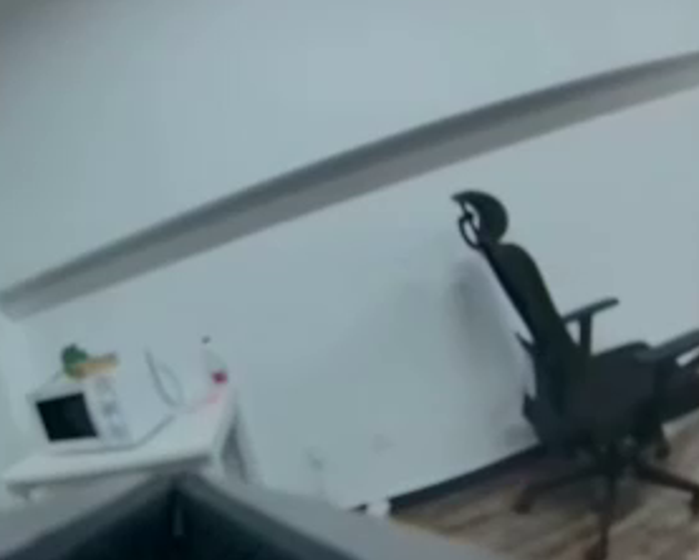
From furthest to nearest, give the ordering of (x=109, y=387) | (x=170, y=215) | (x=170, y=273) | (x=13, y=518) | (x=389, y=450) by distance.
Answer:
(x=389, y=450)
(x=170, y=273)
(x=170, y=215)
(x=109, y=387)
(x=13, y=518)

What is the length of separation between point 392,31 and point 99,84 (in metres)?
1.228

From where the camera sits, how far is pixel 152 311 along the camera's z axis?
4.708 ft

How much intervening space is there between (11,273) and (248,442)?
1306 millimetres

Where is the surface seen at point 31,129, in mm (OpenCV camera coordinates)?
(-1322, -717, 1195)

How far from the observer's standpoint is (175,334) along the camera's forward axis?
1452mm

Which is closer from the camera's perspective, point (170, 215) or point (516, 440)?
point (170, 215)

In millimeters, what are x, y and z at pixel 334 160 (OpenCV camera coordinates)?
(-42, -455, 1473)

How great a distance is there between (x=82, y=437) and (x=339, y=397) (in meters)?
1.015

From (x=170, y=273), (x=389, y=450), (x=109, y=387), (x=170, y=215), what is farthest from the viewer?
(x=389, y=450)

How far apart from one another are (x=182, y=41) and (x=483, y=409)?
6.495ft

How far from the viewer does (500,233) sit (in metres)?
1.193

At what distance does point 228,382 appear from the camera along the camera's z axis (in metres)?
1.448

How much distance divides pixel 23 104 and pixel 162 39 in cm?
72.6

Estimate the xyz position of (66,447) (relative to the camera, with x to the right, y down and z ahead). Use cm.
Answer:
(-89.8, 59.3, 95.3)

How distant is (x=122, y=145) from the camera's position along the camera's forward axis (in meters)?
1.274

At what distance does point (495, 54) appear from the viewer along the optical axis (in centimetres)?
153.1

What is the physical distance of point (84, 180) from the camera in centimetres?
124.5

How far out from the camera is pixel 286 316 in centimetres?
153.4

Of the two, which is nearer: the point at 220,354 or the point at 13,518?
the point at 13,518

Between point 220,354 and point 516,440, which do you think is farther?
point 516,440

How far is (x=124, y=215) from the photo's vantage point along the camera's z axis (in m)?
1.278

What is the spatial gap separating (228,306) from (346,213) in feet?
2.005
